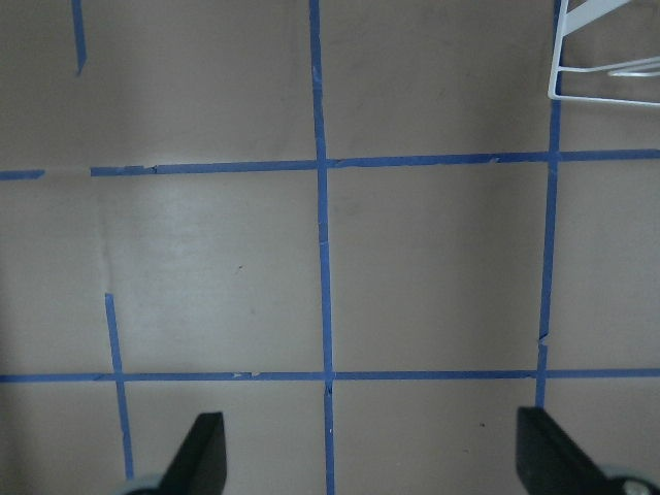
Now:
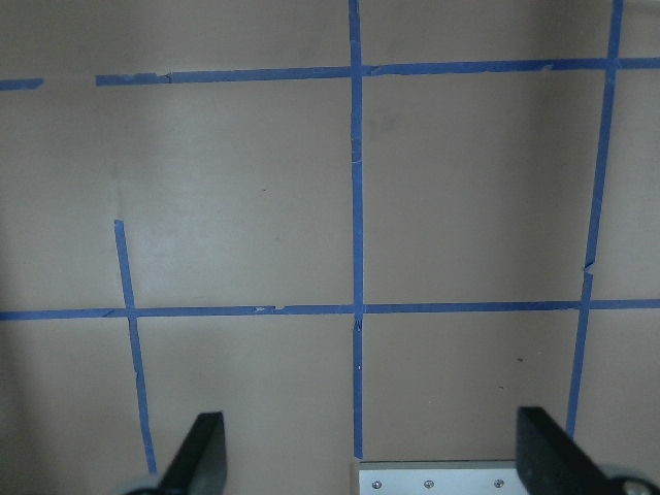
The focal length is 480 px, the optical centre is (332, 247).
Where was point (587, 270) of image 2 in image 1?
[541, 342]
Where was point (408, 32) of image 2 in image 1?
[368, 130]
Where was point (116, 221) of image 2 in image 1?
[106, 294]
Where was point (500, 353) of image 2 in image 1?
[463, 418]
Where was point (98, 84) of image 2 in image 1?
[92, 174]
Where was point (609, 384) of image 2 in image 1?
hidden
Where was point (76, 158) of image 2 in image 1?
[72, 239]
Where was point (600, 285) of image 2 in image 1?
[554, 355]
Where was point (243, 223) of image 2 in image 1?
[222, 297]
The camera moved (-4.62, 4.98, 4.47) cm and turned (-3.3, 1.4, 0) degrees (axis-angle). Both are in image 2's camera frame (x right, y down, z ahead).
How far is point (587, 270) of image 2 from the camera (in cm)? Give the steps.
Match in image 1: (541, 342)
Lens distortion: small
With the camera's turn undone = (541, 342) rotated by (3.3, -1.4, 0) degrees = (525, 313)
Disparity in x = 525 − 587 = -62 px
Pixels from centre = 525 − 332 = 193 px
Depth = (focal length × move right − pixels from centre × move ahead) / disparity = (480 × (-4.62) − 193 × 4.47) / (-62) = (-2217.6 − 862.71) / (-62) = -3080.31 / (-62) = 49.7 cm
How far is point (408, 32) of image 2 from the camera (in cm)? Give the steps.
Match in image 1: (368, 130)
Lens distortion: small
With the camera's turn undone = (368, 130) rotated by (3.3, -1.4, 0) degrees = (357, 100)
Disparity in y = 100 − 32 = 68 px
Pixels from centre = 100 − 247 = -147 px
Depth = (focal length × move down − pixels from centre × move ahead) / disparity = (480 × 4.98 − (-147) × 4.47) / 68 = (2390.4 − (-657.09)) / 68 = 3047.49 / 68 = 44.8 cm
